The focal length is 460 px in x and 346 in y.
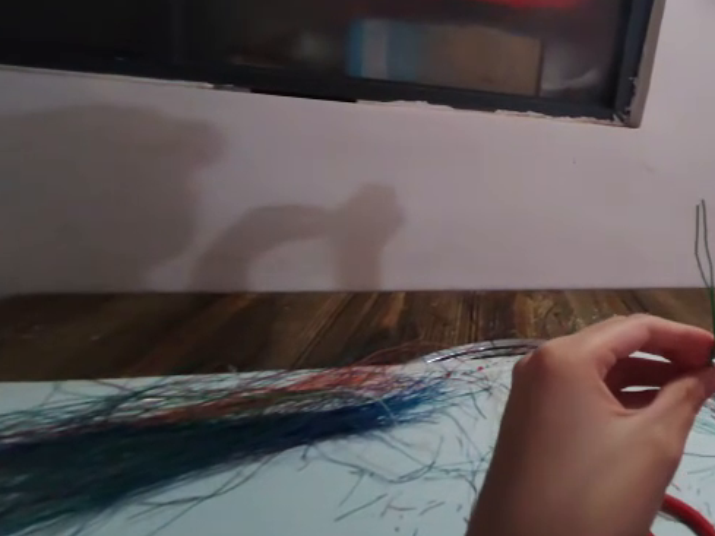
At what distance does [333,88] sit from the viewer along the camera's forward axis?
2.332 ft

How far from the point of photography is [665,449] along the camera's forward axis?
0.14 metres

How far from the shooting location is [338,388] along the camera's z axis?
1.806 ft

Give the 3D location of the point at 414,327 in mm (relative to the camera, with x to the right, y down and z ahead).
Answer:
(72, 107, 704)

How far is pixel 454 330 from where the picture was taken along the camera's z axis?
683 millimetres

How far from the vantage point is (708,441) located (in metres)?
0.40

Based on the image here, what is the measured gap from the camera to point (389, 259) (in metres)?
0.80

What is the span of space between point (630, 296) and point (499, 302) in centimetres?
21.4

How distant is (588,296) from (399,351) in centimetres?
31.3

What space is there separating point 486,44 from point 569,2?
158mm

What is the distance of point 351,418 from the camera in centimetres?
51.8

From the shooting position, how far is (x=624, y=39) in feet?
1.85

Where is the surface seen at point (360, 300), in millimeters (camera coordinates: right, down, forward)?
(6, 62, 800)

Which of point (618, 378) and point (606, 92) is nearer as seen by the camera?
point (618, 378)

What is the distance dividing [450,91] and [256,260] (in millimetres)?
425

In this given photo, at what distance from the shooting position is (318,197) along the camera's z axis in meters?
0.77

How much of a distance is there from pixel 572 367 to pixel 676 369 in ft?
0.20

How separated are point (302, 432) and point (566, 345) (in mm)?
390

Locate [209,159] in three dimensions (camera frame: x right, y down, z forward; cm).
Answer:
(-18.3, -19.6, 76.7)
